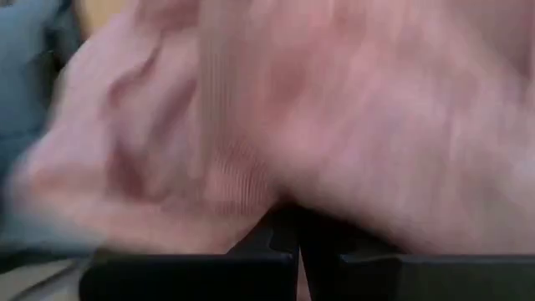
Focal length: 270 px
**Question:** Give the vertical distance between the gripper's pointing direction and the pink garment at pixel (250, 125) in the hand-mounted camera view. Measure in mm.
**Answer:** Up: 32 mm

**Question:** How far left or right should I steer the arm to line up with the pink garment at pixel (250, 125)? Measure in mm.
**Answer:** Left: 18 mm

